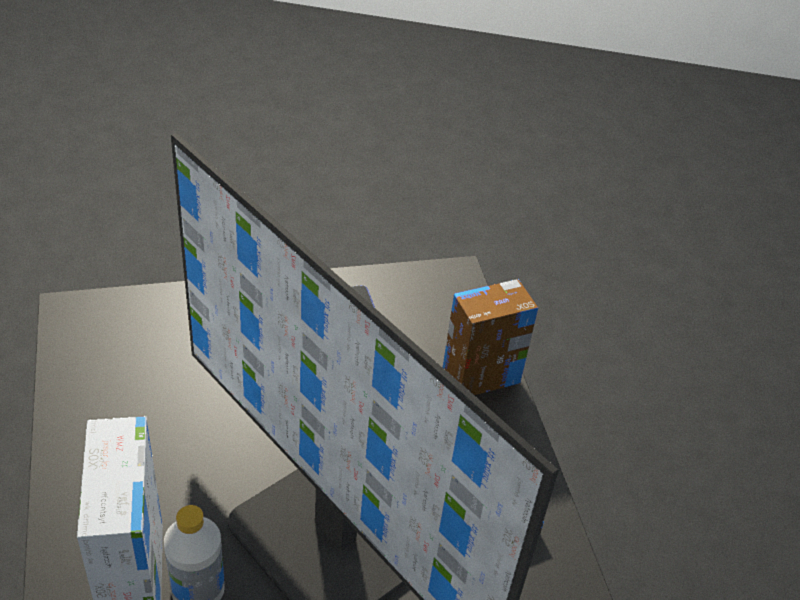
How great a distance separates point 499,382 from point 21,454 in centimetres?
126.5

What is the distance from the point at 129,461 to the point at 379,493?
27.4cm

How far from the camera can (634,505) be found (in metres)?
2.296

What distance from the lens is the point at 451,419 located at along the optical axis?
3.030ft

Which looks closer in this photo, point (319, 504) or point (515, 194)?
point (319, 504)

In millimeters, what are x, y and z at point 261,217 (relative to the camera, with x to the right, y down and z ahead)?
(-142, -85, 1047)

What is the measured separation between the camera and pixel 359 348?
3.288 ft

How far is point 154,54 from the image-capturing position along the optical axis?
11.479 feet

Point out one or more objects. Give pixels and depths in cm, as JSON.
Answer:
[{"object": "monitor", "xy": [349, 421], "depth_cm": 108.9}]

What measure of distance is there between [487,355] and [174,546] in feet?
1.721

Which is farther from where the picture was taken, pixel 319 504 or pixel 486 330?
pixel 486 330

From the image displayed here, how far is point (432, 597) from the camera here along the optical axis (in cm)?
111.5

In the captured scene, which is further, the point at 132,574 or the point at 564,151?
the point at 564,151

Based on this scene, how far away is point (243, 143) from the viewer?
316.9cm

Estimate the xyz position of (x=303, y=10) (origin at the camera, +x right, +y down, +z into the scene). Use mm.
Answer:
(-360, -1079, 3797)

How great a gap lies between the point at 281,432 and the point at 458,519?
331 millimetres

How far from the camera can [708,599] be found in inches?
84.18

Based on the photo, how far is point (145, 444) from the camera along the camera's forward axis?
3.708ft
